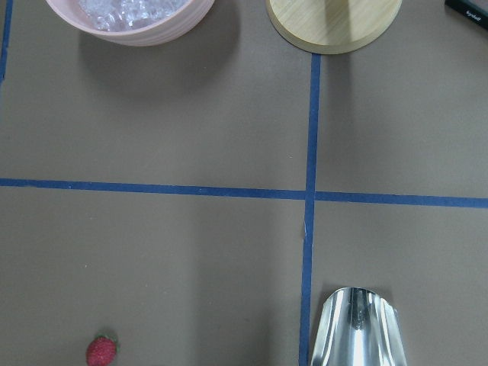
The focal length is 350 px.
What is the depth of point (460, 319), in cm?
35.3
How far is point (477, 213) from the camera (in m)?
0.358
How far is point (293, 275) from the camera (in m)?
0.381
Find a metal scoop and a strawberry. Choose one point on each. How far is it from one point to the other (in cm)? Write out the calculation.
Metal scoop: pixel (358, 335), depth ≈ 35.2 cm
Strawberry: pixel (102, 350), depth ≈ 38.8 cm
Offset in the image plane ≈ 27.2 cm
Depth offset = 38.8 - 35.2 = 3.6 cm
Straight-line distance = sqrt(offset in the image plane^2 + depth offset^2) = sqrt(27.2^2 + 3.6^2) = 27.4 cm
